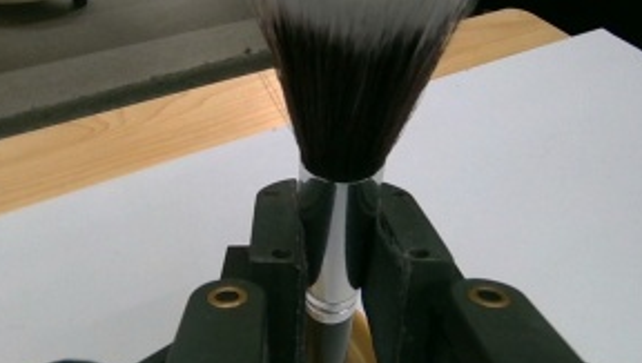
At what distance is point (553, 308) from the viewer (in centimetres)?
28.5

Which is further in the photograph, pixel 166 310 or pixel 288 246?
pixel 166 310

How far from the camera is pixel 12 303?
23.9 centimetres

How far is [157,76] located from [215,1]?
502 millimetres

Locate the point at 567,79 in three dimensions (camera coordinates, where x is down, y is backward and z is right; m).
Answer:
(-0.094, -0.465, 0.225)

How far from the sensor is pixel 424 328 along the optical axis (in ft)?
0.263

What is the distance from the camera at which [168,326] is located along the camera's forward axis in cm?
24.4

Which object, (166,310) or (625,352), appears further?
(625,352)

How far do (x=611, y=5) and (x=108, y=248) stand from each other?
1.215 m

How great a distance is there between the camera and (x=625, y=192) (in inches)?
14.33

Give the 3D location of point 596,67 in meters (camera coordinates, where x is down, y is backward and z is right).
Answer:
(-0.108, -0.484, 0.261)

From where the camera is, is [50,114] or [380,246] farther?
[50,114]

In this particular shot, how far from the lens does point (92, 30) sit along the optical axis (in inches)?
60.66

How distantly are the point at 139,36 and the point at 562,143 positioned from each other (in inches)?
57.31

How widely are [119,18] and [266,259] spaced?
176.3 cm

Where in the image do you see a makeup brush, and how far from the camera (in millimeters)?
[344, 116], 74 millimeters

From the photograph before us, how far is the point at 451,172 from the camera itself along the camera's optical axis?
35.5cm

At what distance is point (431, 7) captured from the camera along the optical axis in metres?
0.067
